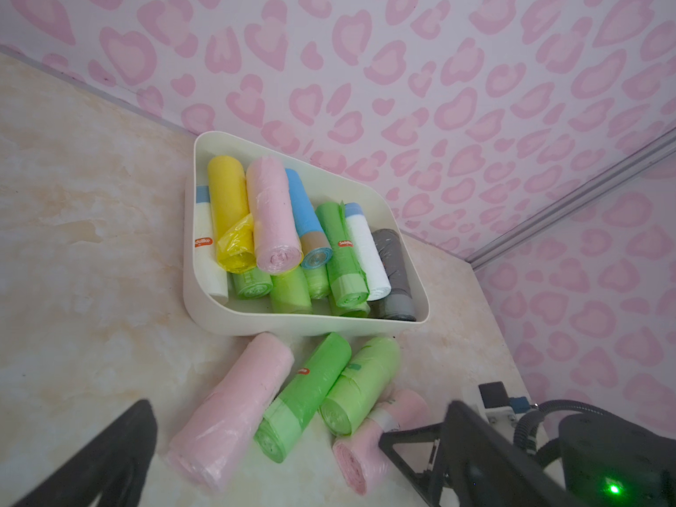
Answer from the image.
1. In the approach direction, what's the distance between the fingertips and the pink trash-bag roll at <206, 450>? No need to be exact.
80 mm
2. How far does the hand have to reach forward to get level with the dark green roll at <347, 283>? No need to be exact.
256 mm
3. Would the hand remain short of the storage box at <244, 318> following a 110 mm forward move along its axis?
Yes
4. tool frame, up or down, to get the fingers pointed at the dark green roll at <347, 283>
Down
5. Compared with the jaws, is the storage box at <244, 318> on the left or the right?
Left
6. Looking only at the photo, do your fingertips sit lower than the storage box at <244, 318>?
Yes
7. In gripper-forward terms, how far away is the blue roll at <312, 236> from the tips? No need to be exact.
285 mm
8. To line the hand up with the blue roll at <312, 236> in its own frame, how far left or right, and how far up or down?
18 mm to the right, 73 mm down
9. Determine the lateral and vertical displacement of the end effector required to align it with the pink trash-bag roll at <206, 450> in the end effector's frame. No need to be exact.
73 mm to the left, 154 mm down
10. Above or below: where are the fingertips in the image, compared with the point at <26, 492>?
Above
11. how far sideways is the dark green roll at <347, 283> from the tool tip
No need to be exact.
63 mm to the right
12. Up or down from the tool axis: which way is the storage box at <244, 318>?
Down
